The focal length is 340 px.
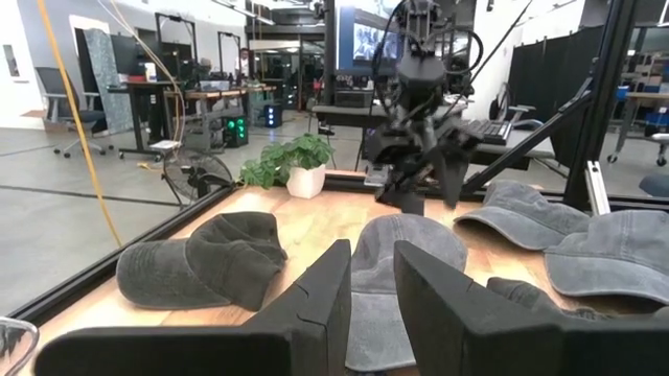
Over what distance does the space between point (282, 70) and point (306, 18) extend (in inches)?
34.43

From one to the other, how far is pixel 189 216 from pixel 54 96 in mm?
5245

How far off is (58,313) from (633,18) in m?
0.95

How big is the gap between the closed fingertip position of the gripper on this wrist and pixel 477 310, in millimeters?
51

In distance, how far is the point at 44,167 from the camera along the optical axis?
4.01 meters

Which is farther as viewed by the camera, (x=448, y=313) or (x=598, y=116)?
(x=598, y=116)

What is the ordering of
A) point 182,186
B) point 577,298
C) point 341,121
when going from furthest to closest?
point 182,186, point 341,121, point 577,298

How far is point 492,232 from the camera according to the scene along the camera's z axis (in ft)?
1.92

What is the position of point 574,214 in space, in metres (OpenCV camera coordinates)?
(0.364, 0.035, 0.514)

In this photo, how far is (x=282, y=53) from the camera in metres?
5.40

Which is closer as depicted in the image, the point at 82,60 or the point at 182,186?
the point at 182,186

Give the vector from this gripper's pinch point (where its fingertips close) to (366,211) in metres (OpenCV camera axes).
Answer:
(0.047, 0.019, 0.557)

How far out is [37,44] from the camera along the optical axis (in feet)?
14.16

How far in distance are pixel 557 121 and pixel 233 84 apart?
5.24 meters

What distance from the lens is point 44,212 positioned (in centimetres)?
281.4

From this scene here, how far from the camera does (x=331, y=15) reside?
1081 mm

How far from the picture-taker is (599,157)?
67.6cm

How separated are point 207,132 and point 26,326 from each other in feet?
16.09

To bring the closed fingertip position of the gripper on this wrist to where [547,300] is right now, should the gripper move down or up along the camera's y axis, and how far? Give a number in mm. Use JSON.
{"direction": "down", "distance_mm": 87}

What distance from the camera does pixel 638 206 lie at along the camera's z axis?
2.270 feet

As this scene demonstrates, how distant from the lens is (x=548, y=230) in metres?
0.52

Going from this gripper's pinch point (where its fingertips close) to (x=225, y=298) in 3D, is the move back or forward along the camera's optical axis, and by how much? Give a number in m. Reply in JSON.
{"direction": "forward", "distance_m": 0.271}

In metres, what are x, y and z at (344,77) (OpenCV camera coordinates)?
(0.026, -0.412, 1.218)

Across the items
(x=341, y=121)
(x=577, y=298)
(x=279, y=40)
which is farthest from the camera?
(x=279, y=40)

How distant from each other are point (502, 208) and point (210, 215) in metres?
0.51

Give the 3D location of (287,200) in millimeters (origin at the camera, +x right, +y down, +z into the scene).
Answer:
(-103, 17, 712)

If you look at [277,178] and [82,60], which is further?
[82,60]
